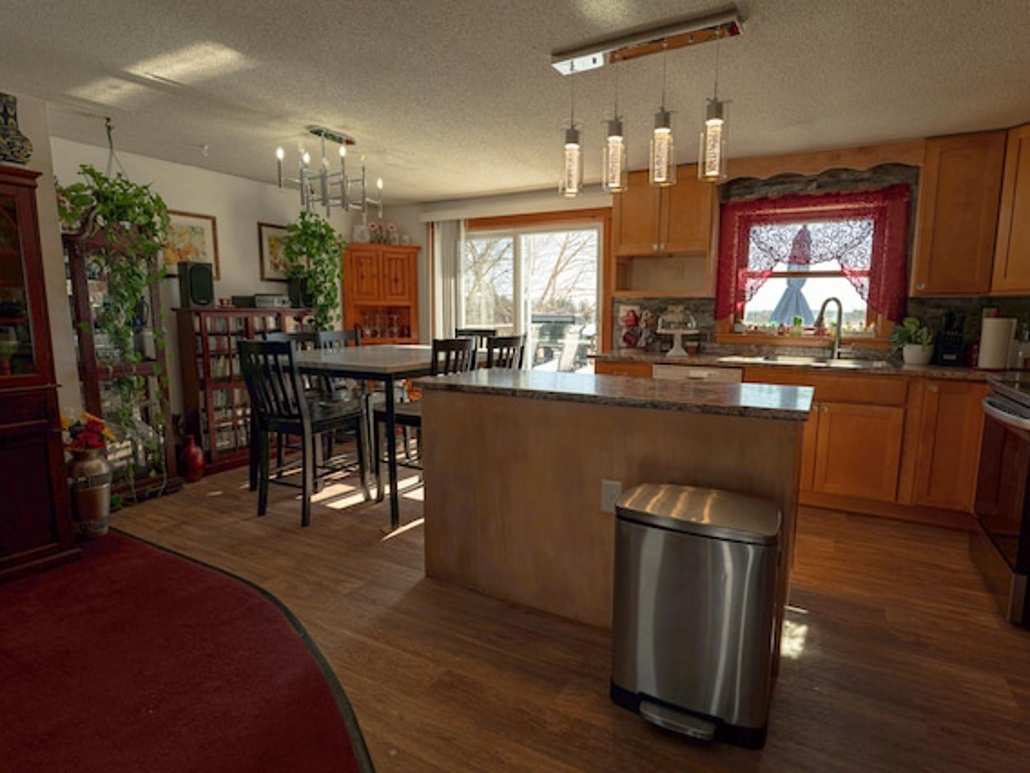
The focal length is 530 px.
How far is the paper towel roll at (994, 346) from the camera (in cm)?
311.1
